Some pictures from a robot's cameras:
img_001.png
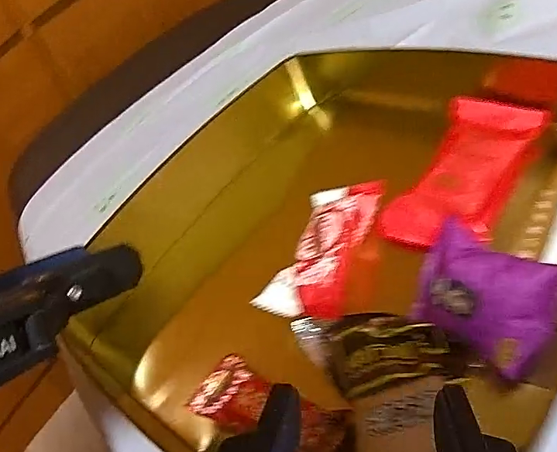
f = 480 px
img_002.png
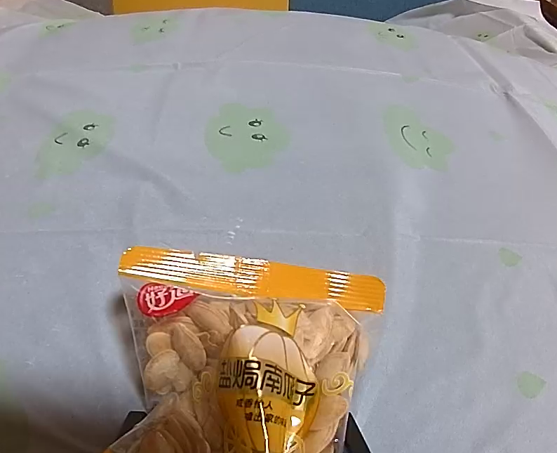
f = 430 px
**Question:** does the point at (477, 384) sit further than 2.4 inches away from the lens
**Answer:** yep

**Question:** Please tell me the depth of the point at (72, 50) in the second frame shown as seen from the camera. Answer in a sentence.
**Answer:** I'd say 12.5 inches.

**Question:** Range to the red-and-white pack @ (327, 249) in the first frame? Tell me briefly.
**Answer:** Roughly 9.5 inches from the viewpoint.

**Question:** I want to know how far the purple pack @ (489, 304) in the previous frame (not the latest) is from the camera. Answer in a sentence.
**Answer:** The camera is 6.3 inches from the purple pack @ (489, 304) in the previous frame (not the latest).

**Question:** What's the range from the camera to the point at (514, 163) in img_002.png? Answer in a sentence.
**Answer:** I'd estimate 9.2 inches.

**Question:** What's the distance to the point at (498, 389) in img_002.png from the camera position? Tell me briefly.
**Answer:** Estimated at 5.0 inches.

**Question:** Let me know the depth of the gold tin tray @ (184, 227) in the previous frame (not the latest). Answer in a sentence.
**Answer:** It's about 13.6 inches away.

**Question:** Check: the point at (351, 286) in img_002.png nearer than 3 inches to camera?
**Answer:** nope

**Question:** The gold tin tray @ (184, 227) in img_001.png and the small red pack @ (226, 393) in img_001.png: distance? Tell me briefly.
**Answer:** 6.2 inches or so.

